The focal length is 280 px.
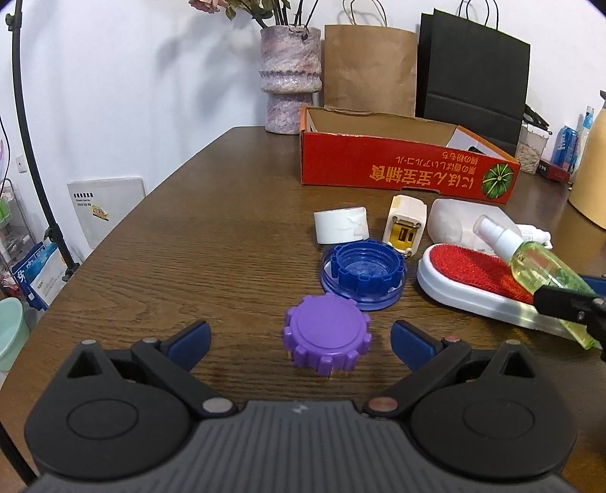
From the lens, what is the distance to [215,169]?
40.3 cm

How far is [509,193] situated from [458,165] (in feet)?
0.371

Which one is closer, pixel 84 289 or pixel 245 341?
pixel 245 341

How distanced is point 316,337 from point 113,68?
36.05 inches

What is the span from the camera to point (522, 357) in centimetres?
7.0

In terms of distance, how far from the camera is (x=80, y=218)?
0.900 m

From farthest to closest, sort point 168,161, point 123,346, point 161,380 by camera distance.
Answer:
1. point 168,161
2. point 123,346
3. point 161,380

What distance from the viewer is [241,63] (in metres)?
0.565

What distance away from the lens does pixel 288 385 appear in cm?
14.7

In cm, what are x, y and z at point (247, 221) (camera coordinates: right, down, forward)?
(-5.5, -3.2, 28.2)

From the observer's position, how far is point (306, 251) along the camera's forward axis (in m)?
0.243

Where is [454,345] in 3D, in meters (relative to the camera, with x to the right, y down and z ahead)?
(0.056, 0.034, 0.089)

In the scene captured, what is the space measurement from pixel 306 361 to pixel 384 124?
1.621 ft

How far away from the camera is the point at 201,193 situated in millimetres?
335

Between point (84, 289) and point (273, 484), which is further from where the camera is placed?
point (84, 289)

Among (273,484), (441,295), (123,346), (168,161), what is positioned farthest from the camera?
(168,161)

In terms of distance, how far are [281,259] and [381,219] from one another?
12.5cm

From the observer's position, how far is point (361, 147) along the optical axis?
315 mm

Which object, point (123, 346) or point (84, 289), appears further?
point (84, 289)

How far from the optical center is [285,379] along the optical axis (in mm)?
150

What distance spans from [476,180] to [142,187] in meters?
0.897

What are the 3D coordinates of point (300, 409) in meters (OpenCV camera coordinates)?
(0.000, 0.036, 0.058)

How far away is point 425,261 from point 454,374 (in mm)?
132
